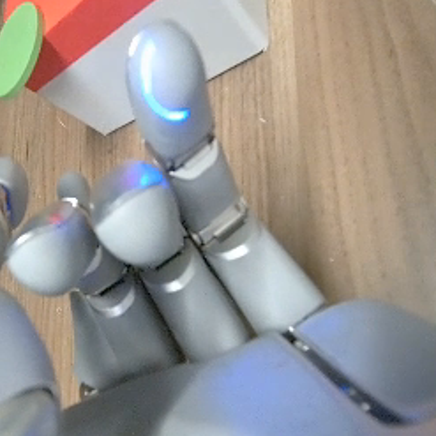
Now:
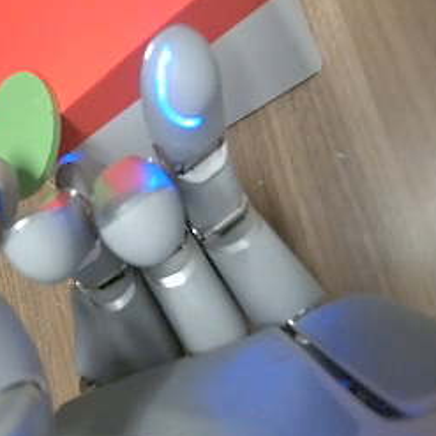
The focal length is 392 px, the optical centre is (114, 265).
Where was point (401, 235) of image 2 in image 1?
[288, 189]
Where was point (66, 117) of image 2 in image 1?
[48, 39]
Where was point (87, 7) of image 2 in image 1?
out of view
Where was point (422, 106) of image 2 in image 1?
[327, 87]
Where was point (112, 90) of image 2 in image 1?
[81, 24]
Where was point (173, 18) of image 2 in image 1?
out of view
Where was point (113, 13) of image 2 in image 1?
out of view
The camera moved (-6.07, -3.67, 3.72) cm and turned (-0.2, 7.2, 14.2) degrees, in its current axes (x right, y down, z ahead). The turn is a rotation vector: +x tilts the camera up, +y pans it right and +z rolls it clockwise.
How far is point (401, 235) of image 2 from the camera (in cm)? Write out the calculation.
Same point in image 1: (288, 189)
Lens distortion: small, but non-square pixels can throw off triangulation
Depth by eye ≈ 14.4 cm
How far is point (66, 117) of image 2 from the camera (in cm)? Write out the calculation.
Same point in image 1: (48, 39)
Lens distortion: small, but non-square pixels can throw off triangulation
Depth by eye ≈ 14.6 cm
